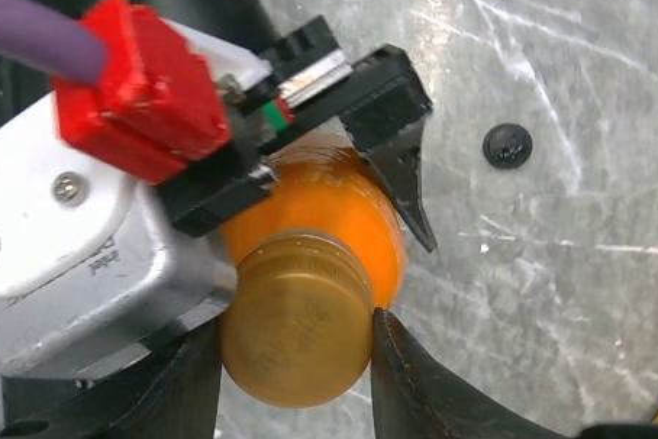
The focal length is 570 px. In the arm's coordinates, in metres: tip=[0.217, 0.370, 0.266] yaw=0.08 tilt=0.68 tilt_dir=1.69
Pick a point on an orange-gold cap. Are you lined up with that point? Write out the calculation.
Orange-gold cap: at (296, 328)
Where the gripper would land if lowered straight down: (294, 324)
Error right in the picture ≈ 0.001 m
Error up in the picture ≈ 0.003 m
Picture right, in the arm's axes = (cos(yaw), sin(yaw)) = (cos(0.08), sin(0.08)) = (0.997, 0.080)
Picture up, in the arm's axes = (-sin(yaw), cos(yaw)) = (-0.080, 0.997)
Move = error right * picture right + error up * picture up = 0.001 * (0.997, 0.080) + 0.003 * (-0.080, 0.997) = (0.001, 0.003) m
Goal = tip + move = (0.217, 0.370) + (0.001, 0.003) = (0.218, 0.373) m
Distance to move = sqrt(0.001^2 + 0.003^2) = 0.003 m
Lined up (within 0.02 m)? 0.003 < 0.02, so yes
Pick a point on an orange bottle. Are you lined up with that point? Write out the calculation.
Orange bottle: at (319, 252)
Where the gripper would land if lowered straight down: (294, 324)
Error right in the picture ≈ 0.007 m
Error up in the picture ≈ 0.020 m
Picture right, in the arm's axes = (cos(yaw), sin(yaw)) = (cos(0.08), sin(0.08)) = (0.997, 0.080)
Picture up, in the arm's axes = (-sin(yaw), cos(yaw)) = (-0.080, 0.997)
Move = error right * picture right + error up * picture up = 0.007 * (0.997, 0.080) + 0.020 * (-0.080, 0.997) = (0.005, 0.021) m
Goal = tip + move = (0.217, 0.370) + (0.005, 0.021) = (0.222, 0.391) m
Distance to move = sqrt(0.005^2 + 0.021^2) = 0.022 m
Lined up (within 0.02 m)? 0.022 >= 0.02, so no
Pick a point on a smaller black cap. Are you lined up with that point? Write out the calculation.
Smaller black cap: at (509, 141)
Where the gripper would land if lowered straight down: (294, 324)
Error right in the picture ≈ 0.123 m
Error up in the picture ≈ 0.045 m
Picture right, in the arm's axes = (cos(yaw), sin(yaw)) = (cos(0.08), sin(0.08)) = (0.997, 0.080)
Picture up, in the arm's axes = (-sin(yaw), cos(yaw)) = (-0.080, 0.997)
Move = error right * picture right + error up * picture up = 0.123 * (0.997, 0.080) + 0.045 * (-0.080, 0.997) = (0.119, 0.055) m
Goal = tip + move = (0.217, 0.370) + (0.119, 0.055) = (0.336, 0.425) m
Distance to move = sqrt(0.119^2 + 0.055^2) = 0.131 m
Lined up (within 0.02 m)? 0.131 >= 0.02, so no
